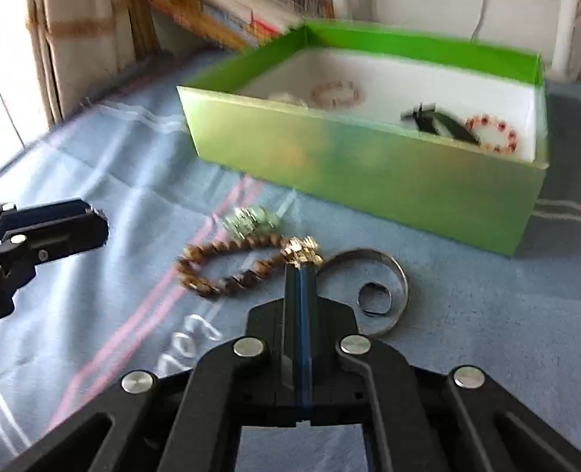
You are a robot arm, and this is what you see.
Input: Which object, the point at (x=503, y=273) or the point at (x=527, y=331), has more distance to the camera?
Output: The point at (x=503, y=273) is the more distant one.
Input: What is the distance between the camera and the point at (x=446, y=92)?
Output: Its depth is about 13.0 in.
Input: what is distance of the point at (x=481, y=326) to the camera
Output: Looks like 7.1 in.
